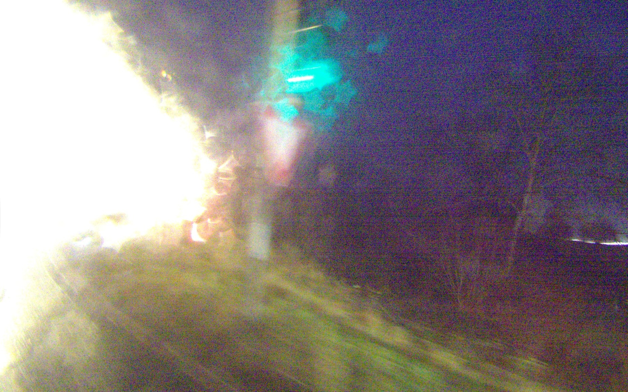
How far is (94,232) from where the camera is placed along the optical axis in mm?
7452

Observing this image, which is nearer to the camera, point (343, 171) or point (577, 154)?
point (343, 171)

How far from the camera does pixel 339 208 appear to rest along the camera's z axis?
119 ft

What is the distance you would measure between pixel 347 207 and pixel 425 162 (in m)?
9.71

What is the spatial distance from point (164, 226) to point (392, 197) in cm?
2842

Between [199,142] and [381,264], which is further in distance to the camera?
[199,142]

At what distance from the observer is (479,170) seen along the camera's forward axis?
28.4 metres

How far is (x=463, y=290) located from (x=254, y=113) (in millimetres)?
20905

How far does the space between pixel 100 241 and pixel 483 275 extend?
2033cm

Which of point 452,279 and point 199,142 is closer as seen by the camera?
point 452,279

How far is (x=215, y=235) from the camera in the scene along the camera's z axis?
343 inches

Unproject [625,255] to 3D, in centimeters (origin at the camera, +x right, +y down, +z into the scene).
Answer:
(1670, 262, 1740)

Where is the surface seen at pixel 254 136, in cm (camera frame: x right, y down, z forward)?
(-57, -62, 301)

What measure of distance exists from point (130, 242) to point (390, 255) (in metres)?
20.2

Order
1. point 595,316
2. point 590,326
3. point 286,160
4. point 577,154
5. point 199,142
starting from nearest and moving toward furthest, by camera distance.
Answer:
point 286,160 → point 590,326 → point 577,154 → point 595,316 → point 199,142

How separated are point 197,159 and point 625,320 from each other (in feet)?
114

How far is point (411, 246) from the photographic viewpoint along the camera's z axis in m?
28.5

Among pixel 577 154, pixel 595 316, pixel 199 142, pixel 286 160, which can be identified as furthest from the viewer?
pixel 199 142

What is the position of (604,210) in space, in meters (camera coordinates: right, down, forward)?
(17.69, 0.35, 19.71)

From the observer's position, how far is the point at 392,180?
36.2 metres

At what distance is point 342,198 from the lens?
1418 inches

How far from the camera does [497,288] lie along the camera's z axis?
17.9 m

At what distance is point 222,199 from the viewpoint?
19.6m
